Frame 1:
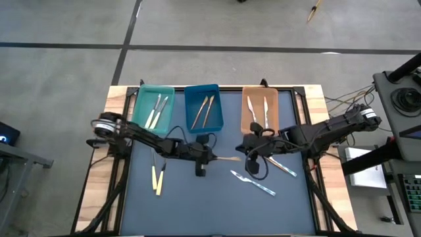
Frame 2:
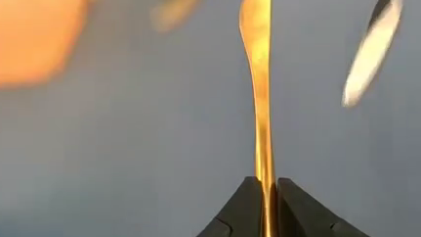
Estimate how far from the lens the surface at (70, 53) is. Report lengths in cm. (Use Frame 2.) 25.0
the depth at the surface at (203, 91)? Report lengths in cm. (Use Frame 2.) 19.6
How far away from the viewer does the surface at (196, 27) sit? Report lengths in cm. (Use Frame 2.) 23.4
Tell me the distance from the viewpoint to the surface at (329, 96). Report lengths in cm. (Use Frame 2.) 17.3
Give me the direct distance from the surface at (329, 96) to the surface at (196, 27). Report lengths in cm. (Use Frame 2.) 11.1
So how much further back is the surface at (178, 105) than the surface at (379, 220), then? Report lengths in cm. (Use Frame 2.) 6.6
